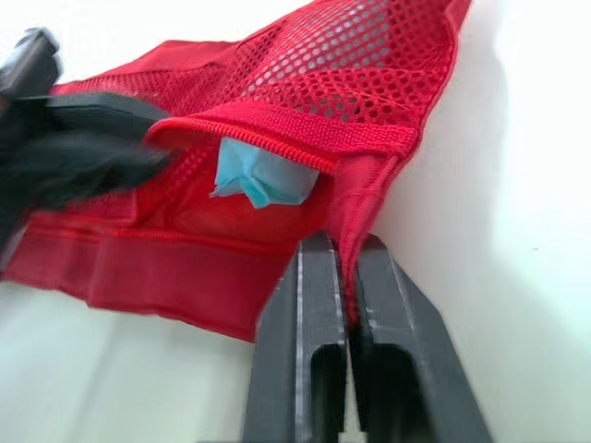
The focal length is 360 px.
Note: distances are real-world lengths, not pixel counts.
Distance (pixel 440,326, pixel 134,107):
5.0 inches.
pixel 32,50 depth estimate:
5.8 inches.
pixel 331,29 observed depth:
5.1 inches.
distance from pixel 142,292 to pixel 32,50:
4.4 inches.
distance camera to pixel 440,326:
2.4 inches.
pixel 253,160/pixel 142,292 closer to camera:
Pixel 253,160.
pixel 134,107 distance to camera:
5.2 inches.
depth of pixel 318,94:
4.5 inches.
